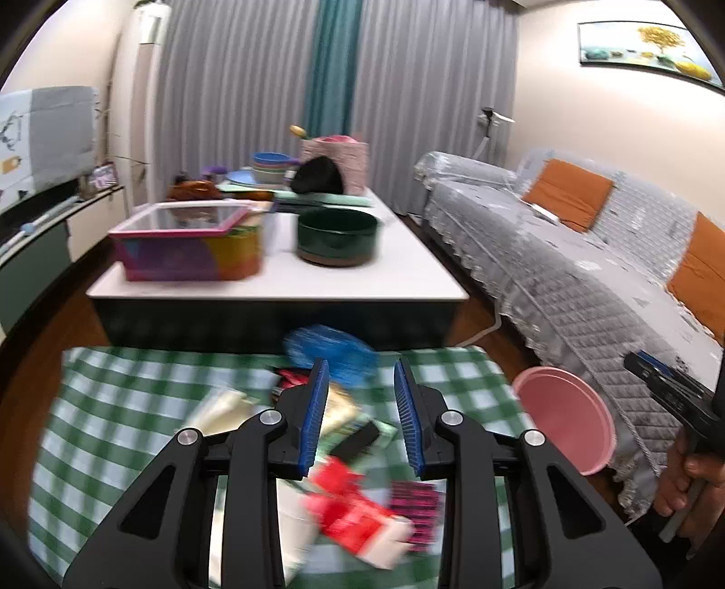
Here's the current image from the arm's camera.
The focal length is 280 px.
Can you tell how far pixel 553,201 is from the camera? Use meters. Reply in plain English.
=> Roughly 1.21 m from the viewpoint.
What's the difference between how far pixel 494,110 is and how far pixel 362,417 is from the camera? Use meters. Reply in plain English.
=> by 1.51 m
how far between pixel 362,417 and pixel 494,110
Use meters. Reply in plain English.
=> Roughly 2.56 m in a straight line.
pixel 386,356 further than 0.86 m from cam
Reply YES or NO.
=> NO
